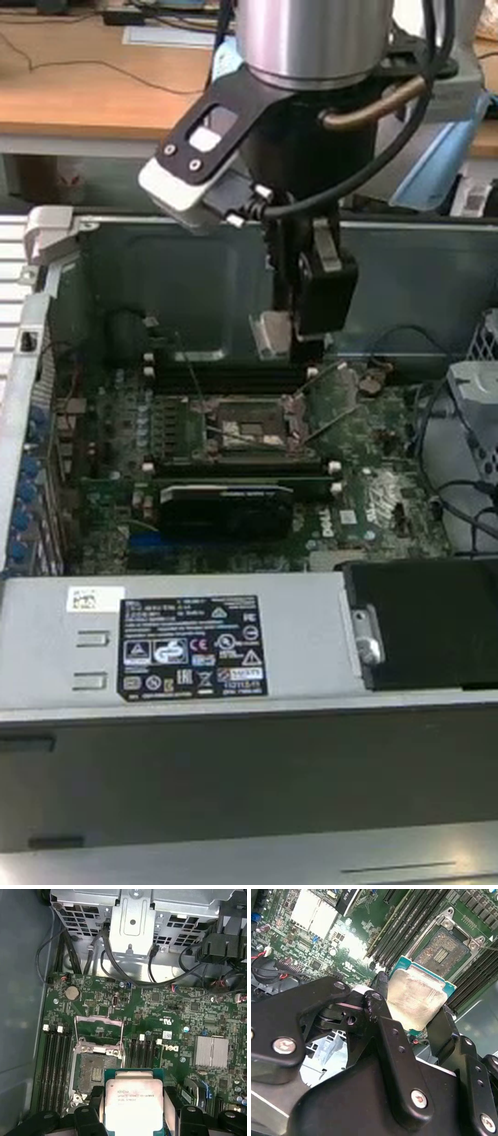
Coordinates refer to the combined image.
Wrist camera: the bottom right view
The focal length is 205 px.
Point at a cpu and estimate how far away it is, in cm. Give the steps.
Position in the image: (415, 998)
Opposite edges: (388, 982), (437, 1012)
Size in pixels = √((437 - 388)² + (1012 - 982)²) = 57 px
Actual size ≈ 4.2 cm
Depth = focal length · actual size / size in pixels = 205 · 4.2 / 57 = 15.1 cm
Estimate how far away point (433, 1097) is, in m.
0.07
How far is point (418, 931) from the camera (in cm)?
25.5
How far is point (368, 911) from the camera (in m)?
0.24
